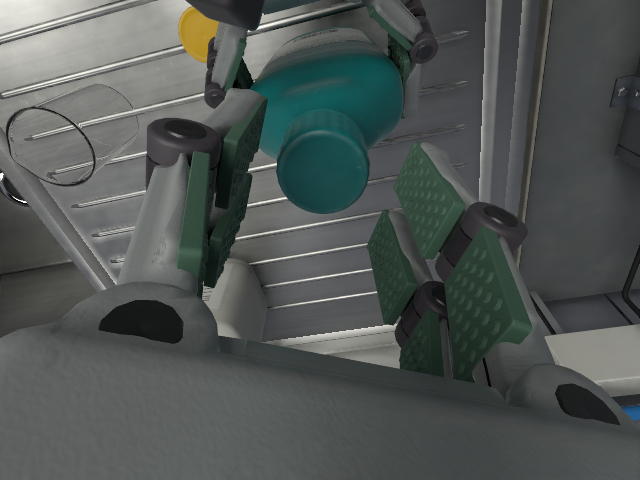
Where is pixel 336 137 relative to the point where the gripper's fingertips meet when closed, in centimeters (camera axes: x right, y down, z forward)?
(0.5, -2.5, 0.9)

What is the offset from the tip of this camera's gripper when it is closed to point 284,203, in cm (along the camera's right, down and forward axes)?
(-4.5, -3.2, 31.9)

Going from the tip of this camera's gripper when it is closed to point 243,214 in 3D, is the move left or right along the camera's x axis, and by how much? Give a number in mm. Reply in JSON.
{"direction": "left", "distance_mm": 32}

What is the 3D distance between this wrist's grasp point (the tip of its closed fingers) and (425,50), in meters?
0.13

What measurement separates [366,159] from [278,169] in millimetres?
35

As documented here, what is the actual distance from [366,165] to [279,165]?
1.37 inches

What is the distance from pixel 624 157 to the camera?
43.2cm

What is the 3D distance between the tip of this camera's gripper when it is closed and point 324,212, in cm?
2.8

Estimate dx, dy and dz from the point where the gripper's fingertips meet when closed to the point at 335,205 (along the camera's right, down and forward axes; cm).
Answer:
(0.5, -0.1, 2.6)

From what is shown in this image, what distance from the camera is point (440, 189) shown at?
10.5 centimetres

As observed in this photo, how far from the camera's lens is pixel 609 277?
56.7 cm

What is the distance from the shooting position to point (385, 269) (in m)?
0.13

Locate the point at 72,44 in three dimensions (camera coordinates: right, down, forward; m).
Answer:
(-0.240, -0.189, 0.348)

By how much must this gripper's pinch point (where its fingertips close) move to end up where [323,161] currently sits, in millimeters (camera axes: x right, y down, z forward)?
(0, -17, 15)

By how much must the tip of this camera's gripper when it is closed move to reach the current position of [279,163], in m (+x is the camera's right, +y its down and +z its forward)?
(-0.017, -0.017, 0.015)

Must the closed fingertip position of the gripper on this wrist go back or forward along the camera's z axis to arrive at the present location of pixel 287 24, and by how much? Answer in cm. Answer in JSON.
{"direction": "forward", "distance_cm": 20.6}

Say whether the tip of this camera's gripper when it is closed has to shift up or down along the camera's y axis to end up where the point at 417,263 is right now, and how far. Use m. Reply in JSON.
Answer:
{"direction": "down", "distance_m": 0.022}

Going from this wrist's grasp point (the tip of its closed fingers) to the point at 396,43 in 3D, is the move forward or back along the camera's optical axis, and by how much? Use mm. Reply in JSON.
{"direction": "forward", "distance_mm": 103}

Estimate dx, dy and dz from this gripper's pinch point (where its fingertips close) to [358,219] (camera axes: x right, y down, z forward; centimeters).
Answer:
(4.8, -1.2, 32.8)

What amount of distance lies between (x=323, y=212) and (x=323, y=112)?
1.65 inches
